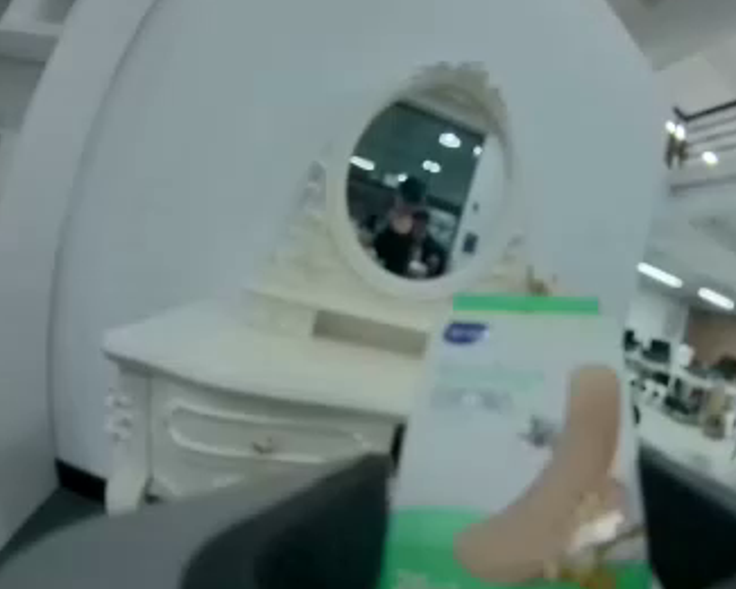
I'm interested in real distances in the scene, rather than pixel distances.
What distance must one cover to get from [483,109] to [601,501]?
1.05 meters

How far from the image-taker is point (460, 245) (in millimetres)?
959

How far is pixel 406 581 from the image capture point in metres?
0.07

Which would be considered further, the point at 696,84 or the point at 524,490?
the point at 696,84

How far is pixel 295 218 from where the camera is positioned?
2.963 feet

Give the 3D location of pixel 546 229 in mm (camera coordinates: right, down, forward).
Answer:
(541, -208, 945)

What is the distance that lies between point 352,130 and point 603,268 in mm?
926

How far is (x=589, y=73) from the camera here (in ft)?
2.92

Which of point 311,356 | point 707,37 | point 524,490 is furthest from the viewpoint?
point 707,37

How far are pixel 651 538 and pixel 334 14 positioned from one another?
117.3 cm

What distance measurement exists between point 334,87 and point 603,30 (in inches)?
40.72

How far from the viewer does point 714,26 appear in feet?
6.44

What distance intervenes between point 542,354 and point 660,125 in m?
1.55

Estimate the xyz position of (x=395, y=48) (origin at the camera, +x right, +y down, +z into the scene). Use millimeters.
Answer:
(27, -686, 861)

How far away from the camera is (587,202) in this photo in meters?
0.94

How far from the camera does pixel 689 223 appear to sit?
268.5 cm

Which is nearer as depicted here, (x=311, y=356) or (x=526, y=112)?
(x=311, y=356)

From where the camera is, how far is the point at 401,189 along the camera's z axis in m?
0.94

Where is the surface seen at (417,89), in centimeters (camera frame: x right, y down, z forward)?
(10.3, -57.0, 87.5)

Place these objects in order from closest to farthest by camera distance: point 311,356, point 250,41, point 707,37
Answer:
point 311,356
point 250,41
point 707,37

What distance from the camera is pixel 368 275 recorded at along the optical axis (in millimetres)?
921

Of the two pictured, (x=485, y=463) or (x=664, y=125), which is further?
(x=664, y=125)

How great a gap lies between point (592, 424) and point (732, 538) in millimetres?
47
